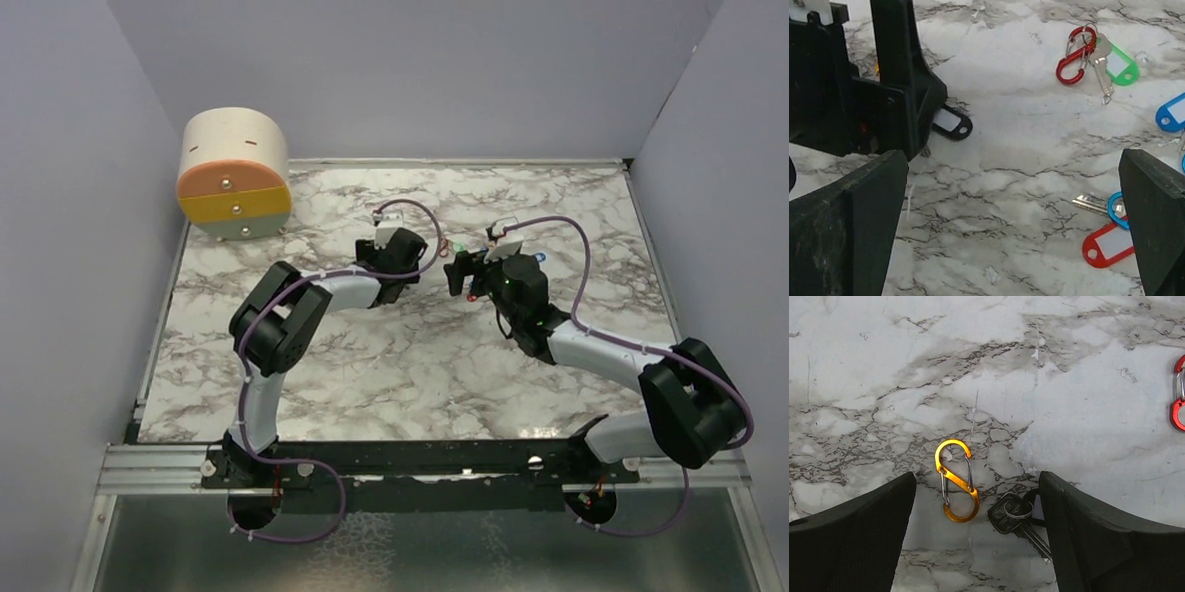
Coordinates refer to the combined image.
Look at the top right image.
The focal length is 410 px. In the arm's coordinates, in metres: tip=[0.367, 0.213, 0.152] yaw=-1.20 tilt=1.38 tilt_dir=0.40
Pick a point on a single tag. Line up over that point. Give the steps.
Single tag: pixel (1110, 246)
Going straight down, the gripper lands at: (1052, 233)
Offset right in the picture ≈ 0.037 m
Offset up in the picture ≈ -0.010 m
Picture right, in the arm's axes = (cos(yaw), sin(yaw)) = (cos(-1.20), sin(-1.20)) = (0.362, -0.932)
Picture up, in the arm's axes = (-sin(yaw), cos(yaw)) = (0.932, 0.362)
Move = offset right · picture right + offset up · picture up = 0.037 · (0.362, -0.932) + (-0.010) · (0.932, 0.362) = (0.004, -0.038) m
Goal = tip + move = (0.367, 0.213) + (0.004, -0.038) = (0.371, 0.175) m
Distance to move = √(0.004² + (-0.038)²) = 0.038 m
Lined up to begin with (within 0.02 m)? 0.038 ≥ 0.02, so no
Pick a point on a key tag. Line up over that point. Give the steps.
Key tag: pixel (1117, 69)
Going straight down, the gripper lands at: (1052, 233)
Offset right in the picture ≈ 0.054 m
Offset up in the picture ≈ 0.117 m
Picture right, in the arm's axes = (cos(yaw), sin(yaw)) = (cos(-1.20), sin(-1.20)) = (0.362, -0.932)
Picture up, in the arm's axes = (-sin(yaw), cos(yaw)) = (0.932, 0.362)
Move = offset right · picture right + offset up · picture up = 0.054 · (0.362, -0.932) + 0.117 · (0.932, 0.362) = (0.129, -0.008) m
Goal = tip + move = (0.367, 0.213) + (0.129, -0.008) = (0.496, 0.205) m
Distance to move = √(0.129² + (-0.008)²) = 0.129 m
Lined up to begin with (within 0.02 m)? 0.129 ≥ 0.02, so no
